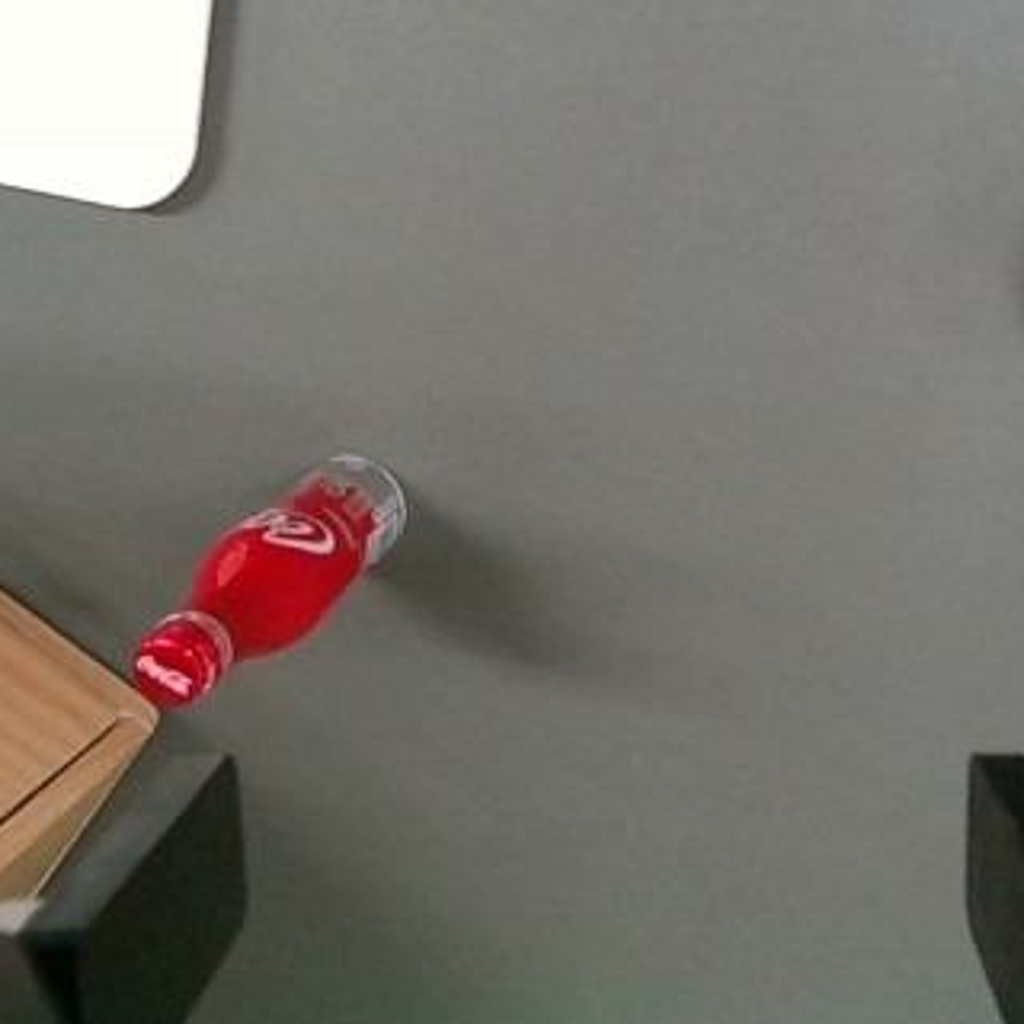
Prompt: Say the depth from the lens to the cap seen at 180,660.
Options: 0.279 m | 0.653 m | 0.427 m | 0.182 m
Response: 0.427 m

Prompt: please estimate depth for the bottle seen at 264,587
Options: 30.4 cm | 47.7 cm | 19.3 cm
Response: 47.7 cm

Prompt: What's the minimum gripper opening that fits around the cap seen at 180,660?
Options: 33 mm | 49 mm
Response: 33 mm

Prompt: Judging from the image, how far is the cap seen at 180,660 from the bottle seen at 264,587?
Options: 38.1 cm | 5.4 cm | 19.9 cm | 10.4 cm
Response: 5.4 cm

